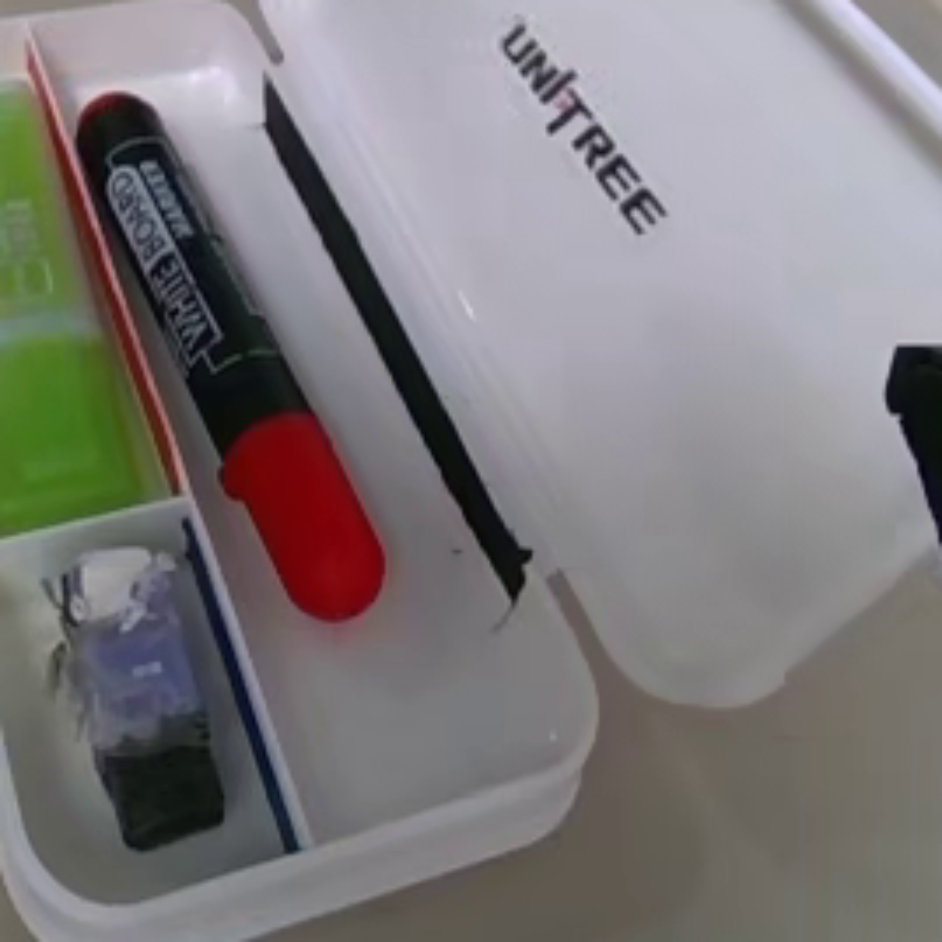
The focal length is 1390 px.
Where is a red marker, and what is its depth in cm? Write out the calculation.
Position in the image: (278, 456)
Endpoints: (187, 376), (272, 334)
Span in pixels = sqrt((272 - 187)**2 + (376 - 334)**2) = 95 px
Actual span ~ 1.7 cm
Distance from the camera = focal length * actual span / span in pixels = 1390 * 1.7 / 95 = 24.9 cm
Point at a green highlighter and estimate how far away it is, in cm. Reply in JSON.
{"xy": [50, 449], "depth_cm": 23.3}
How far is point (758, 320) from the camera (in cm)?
20.9
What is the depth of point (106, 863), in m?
0.198
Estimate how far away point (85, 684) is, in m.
0.205
